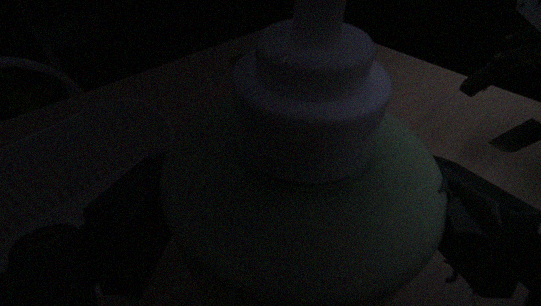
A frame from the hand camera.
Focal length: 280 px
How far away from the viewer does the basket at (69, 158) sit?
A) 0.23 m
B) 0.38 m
A)
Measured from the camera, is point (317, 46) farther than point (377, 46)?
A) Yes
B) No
B)
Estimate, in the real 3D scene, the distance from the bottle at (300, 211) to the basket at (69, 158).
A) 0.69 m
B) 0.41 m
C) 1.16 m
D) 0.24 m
D)
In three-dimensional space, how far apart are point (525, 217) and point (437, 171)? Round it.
0.02 m
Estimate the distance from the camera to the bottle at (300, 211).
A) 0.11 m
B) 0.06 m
B)
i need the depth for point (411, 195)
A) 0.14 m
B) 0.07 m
B)
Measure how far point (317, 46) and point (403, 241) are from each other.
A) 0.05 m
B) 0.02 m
A)
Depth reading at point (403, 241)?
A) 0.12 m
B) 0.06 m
B)
